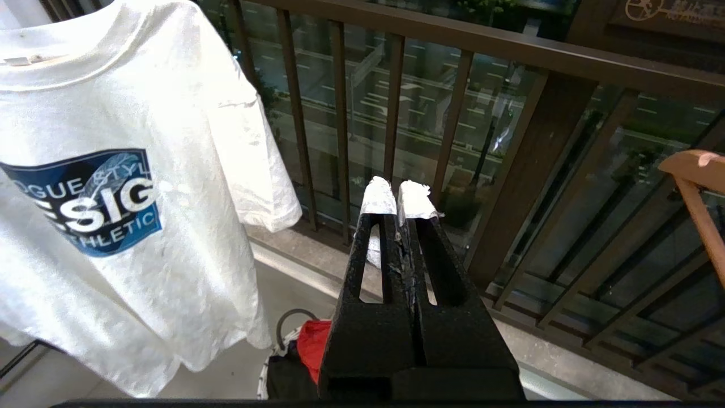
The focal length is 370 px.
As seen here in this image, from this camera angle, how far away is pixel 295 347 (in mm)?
977

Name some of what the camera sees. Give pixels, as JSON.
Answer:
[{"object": "balcony railing", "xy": [509, 51]}]
